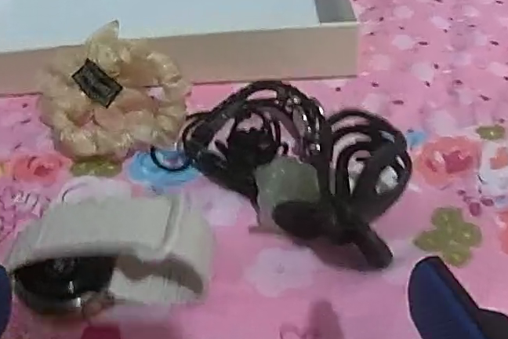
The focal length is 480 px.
Placing cropped thumbnails of the cream scrunchie and the grey pendant side by side in their original left-to-right order, which would be at the right end, the cream scrunchie or the grey pendant?
A: the cream scrunchie
B: the grey pendant
=> B: the grey pendant
Treating the image as a 2D array with row 0 at the bottom, is the grey pendant in a higher-numbered row than the white-strapped watch?
A: no
B: yes
=> B: yes
Moving a pointer leftward across the image, is the grey pendant reached after the white-strapped watch?
A: yes
B: no
=> B: no
When painting this scene from back to front, would the white-strapped watch be painted before the cream scrunchie?
A: yes
B: no
=> B: no
